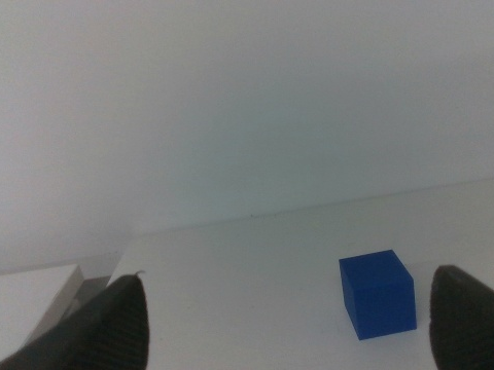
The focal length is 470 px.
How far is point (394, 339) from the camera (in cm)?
39.2
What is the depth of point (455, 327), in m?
0.10
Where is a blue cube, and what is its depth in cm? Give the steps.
Position in the image: (378, 281)
Endpoints: (371, 254), (386, 334)
Span in pixels = √((386 - 371)² + (334 - 254)²) = 81 px
Real span ≈ 6.7 cm
Distance from the camera = focal length · real span / span in pixels = 470 · 6.7 / 81 = 38.9 cm
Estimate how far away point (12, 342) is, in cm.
46.0
